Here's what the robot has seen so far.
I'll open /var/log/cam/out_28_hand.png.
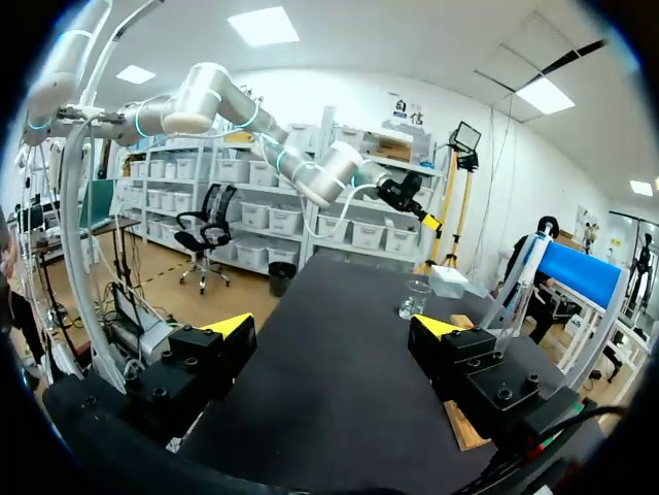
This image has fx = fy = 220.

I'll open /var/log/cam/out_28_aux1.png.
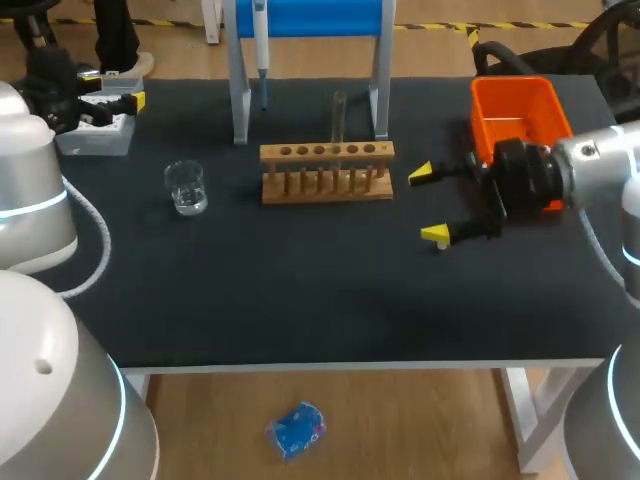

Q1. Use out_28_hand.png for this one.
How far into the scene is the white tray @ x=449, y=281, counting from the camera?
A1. 0.61 m

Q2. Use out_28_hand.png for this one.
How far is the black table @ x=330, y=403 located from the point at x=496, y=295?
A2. 2.59 m

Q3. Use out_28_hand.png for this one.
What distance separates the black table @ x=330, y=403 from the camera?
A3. 0.23 m

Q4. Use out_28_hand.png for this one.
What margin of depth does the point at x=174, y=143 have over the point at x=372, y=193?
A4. 1.40 m

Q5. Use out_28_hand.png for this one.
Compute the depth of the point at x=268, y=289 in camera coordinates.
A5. 2.03 m

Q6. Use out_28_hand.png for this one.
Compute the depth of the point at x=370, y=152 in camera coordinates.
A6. 1.84 m

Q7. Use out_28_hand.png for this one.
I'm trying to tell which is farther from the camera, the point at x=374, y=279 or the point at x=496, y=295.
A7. The point at x=496, y=295

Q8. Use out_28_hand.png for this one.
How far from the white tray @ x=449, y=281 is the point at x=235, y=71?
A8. 3.51 m

